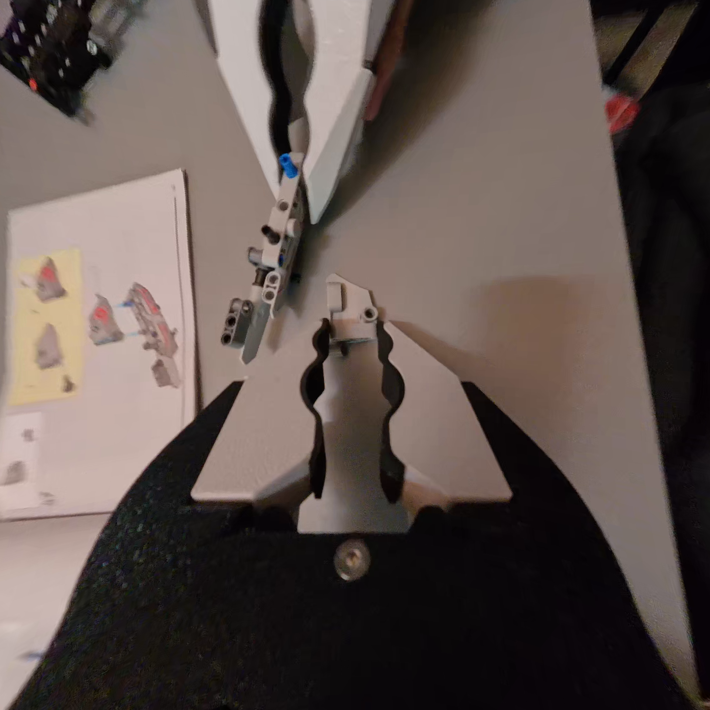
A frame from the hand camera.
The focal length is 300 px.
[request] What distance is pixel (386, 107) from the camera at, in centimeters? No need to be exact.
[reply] 17 cm
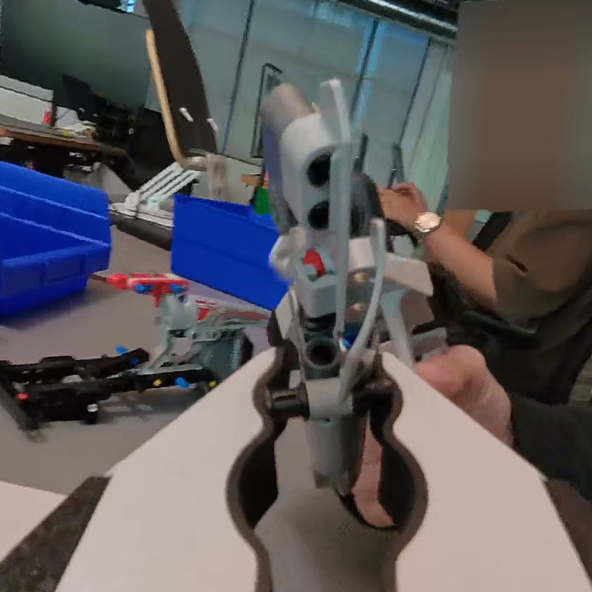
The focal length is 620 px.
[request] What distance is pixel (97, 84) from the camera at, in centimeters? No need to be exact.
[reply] 555 cm
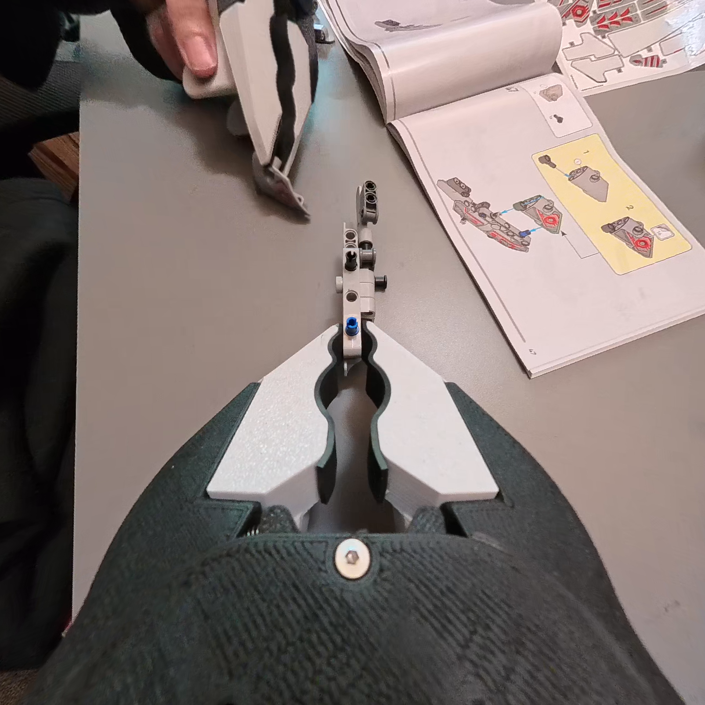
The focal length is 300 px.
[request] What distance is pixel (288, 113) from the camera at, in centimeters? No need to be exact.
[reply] 18 cm
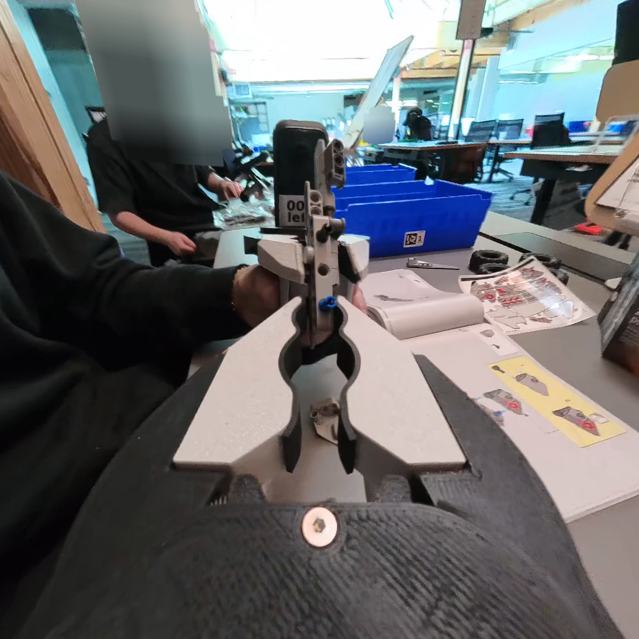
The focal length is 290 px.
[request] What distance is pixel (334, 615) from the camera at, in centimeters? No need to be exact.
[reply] 4 cm
